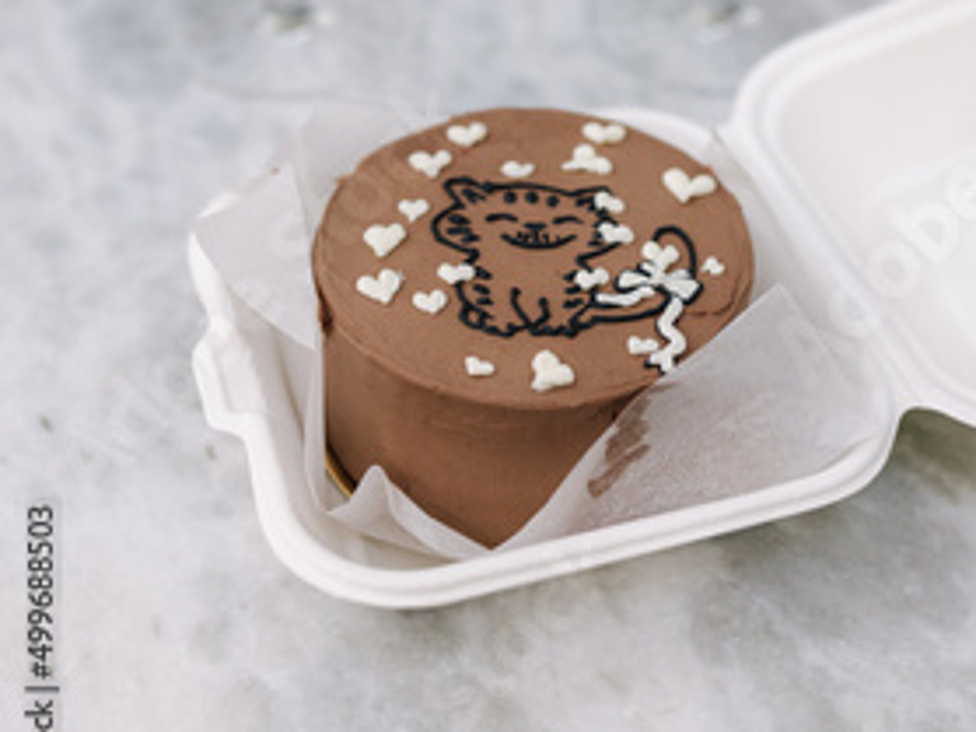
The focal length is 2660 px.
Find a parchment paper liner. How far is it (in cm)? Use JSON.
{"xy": [645, 450], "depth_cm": 56.7}
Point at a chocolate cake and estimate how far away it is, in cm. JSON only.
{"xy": [512, 302], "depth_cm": 58.1}
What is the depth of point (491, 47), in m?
0.76
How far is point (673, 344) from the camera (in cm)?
57.1
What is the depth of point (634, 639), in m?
0.57
